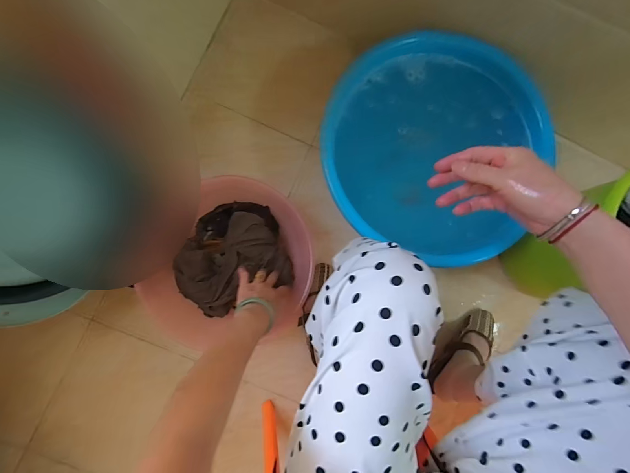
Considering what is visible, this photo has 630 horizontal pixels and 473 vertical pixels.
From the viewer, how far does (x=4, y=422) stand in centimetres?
64.1

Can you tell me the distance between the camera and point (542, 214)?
27.8 centimetres

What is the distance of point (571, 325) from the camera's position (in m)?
0.476

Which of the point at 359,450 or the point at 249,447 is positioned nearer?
the point at 359,450

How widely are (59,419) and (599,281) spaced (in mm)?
988

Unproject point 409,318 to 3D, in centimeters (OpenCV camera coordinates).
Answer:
(9.3, 8.1, 29.2)

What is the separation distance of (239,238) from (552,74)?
2.876 feet

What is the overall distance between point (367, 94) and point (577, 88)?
0.548 meters

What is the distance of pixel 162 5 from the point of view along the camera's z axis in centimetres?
66.8

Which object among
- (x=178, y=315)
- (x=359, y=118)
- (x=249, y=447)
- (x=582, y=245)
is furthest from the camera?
(x=249, y=447)

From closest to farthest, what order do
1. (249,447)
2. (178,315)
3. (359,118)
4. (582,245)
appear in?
(582,245)
(359,118)
(178,315)
(249,447)

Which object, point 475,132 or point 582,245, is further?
point 475,132

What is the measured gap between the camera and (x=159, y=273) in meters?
0.686

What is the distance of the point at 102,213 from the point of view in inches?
26.27

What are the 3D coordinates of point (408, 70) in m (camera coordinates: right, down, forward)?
(0.205, -0.362, 0.650)

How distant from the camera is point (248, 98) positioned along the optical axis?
787 millimetres

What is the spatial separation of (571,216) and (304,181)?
22.07 inches

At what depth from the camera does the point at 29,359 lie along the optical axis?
65.4cm

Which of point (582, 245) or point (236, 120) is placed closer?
point (582, 245)

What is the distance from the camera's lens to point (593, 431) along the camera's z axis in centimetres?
32.9

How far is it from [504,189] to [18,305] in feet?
2.543

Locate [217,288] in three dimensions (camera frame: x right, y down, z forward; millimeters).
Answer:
(-208, 111, 632)
